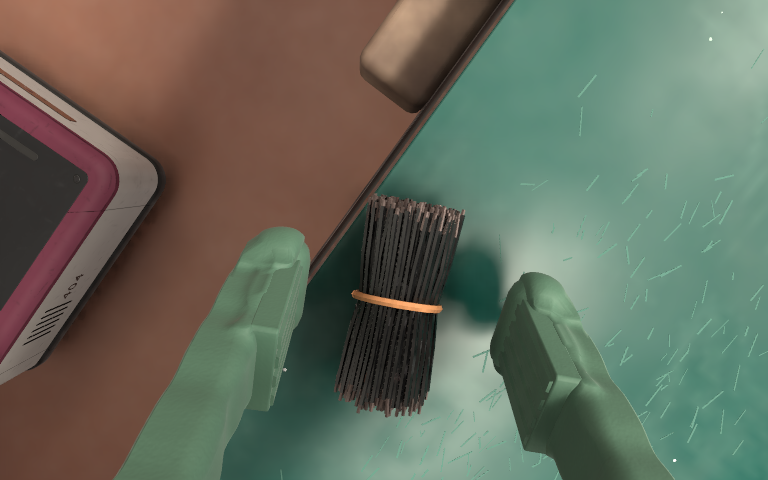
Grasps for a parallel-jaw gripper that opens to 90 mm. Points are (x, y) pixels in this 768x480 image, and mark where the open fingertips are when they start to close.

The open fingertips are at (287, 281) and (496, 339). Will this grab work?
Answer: Yes

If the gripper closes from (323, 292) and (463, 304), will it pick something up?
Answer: Yes

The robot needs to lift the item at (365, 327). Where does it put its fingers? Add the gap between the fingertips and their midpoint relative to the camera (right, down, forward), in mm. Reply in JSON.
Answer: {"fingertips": [[315, 280], [473, 307]], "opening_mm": 49, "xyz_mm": [3, 16, 148]}

